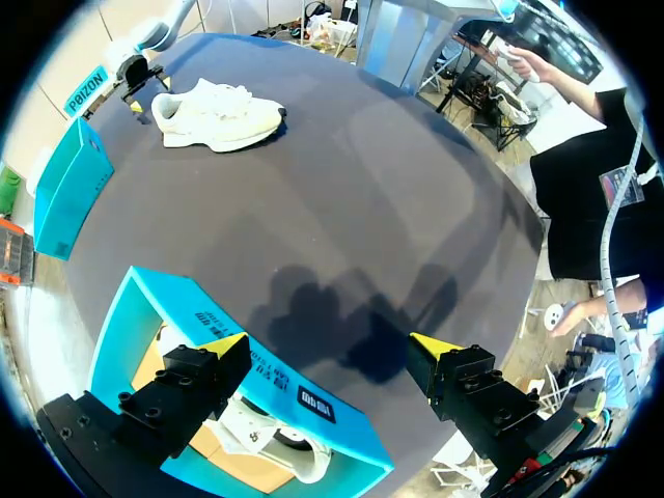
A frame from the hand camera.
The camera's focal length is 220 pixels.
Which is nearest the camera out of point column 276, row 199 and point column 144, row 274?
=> It looks like point column 144, row 274 is nearer.
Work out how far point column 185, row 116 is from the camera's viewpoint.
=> It's roughly 284 mm from the lens.
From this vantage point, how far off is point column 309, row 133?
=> Roughly 376 mm.
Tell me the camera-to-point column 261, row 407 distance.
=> It's 157 mm away.
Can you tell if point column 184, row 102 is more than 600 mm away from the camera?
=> No.
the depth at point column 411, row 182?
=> Estimated at 377 mm.
